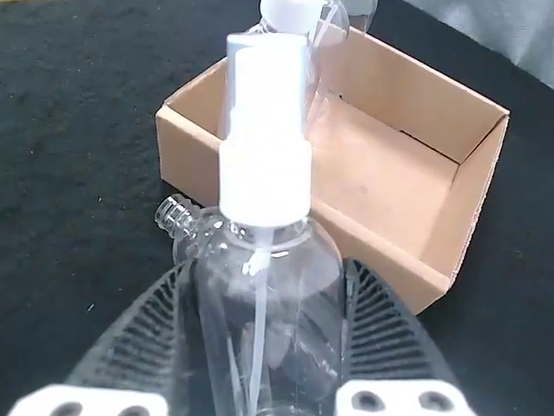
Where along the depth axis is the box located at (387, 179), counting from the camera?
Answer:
265 millimeters
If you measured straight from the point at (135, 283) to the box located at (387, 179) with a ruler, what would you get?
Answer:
164 millimeters
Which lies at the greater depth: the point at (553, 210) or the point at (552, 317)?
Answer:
the point at (553, 210)
